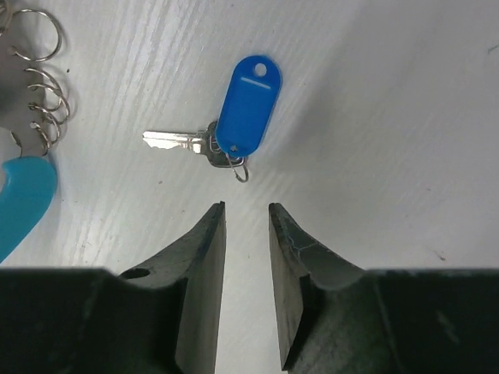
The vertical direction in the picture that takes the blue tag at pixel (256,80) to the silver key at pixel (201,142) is down.
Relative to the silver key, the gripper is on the right.
